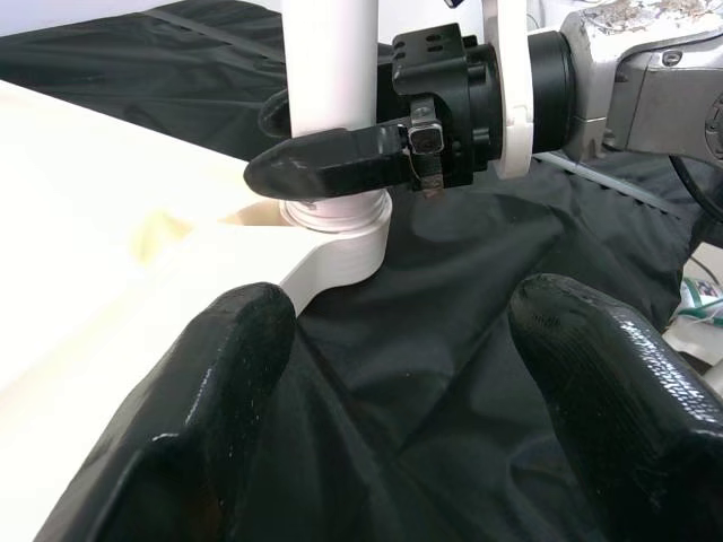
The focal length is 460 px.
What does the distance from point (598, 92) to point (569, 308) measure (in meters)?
0.112

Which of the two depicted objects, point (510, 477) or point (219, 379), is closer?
point (219, 379)

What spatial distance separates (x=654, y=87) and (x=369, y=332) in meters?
0.158

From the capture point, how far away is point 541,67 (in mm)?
166

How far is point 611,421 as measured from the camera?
65 millimetres

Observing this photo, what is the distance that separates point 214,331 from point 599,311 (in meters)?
0.062

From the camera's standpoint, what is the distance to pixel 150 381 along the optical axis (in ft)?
0.215

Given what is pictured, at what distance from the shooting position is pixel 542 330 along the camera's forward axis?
85mm

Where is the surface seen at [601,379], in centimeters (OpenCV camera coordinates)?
(3.4, 1.6, 6.7)

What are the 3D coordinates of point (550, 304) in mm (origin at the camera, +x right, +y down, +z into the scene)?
(34, 6, 85)

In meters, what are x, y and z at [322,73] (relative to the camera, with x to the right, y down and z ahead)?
(-0.016, -0.076, 0.179)

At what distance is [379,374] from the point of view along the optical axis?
21.6cm

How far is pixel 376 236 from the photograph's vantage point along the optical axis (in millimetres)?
234

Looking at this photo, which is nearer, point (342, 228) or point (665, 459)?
point (665, 459)

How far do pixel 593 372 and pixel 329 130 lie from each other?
145 millimetres

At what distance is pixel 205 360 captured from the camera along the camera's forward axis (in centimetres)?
6.7

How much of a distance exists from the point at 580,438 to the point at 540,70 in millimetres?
140

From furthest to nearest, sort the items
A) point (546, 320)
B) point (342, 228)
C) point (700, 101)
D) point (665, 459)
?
point (342, 228)
point (700, 101)
point (546, 320)
point (665, 459)

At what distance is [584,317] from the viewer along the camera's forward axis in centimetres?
7.5

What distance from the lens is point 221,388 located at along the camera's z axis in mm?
64

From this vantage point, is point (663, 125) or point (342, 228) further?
point (342, 228)

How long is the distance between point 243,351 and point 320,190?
0.377 feet

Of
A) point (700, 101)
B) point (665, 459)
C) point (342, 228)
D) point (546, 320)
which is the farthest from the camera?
point (342, 228)
